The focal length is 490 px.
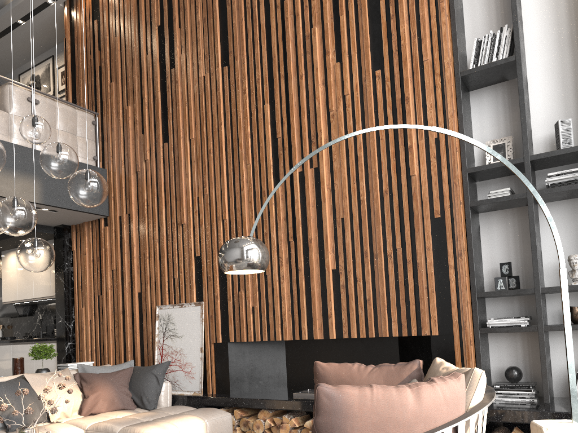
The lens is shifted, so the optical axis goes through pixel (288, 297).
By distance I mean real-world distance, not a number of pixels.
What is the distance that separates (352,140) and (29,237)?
15.8 feet

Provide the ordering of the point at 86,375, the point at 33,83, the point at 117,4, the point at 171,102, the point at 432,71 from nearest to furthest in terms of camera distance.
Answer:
the point at 432,71, the point at 86,375, the point at 171,102, the point at 117,4, the point at 33,83

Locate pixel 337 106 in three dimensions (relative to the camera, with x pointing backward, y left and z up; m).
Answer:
(-4.53, -0.44, 1.74)

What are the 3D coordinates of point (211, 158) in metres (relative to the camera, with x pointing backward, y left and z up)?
(-5.32, 0.83, 1.49)

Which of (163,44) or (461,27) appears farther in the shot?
(163,44)

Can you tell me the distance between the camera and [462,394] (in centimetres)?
228

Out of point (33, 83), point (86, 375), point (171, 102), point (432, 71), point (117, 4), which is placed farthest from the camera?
point (33, 83)

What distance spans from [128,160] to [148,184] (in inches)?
18.4

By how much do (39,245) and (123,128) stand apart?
3352mm

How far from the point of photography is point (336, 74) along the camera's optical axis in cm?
452

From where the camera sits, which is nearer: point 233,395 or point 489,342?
point 489,342

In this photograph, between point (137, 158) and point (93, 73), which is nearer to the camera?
point (137, 158)

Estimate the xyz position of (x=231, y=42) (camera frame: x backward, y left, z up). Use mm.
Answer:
(-5213, 604, 2686)

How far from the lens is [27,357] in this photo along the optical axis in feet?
22.9

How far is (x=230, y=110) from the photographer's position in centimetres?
523

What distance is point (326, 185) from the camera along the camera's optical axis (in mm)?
4576

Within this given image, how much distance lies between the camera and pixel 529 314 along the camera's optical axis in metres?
4.09

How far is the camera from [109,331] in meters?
6.18

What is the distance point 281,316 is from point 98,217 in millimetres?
3010

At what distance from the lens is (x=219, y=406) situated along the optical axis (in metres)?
5.32

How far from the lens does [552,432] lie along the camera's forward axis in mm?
2682

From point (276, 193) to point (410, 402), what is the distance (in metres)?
3.16

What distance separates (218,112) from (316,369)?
10.6ft
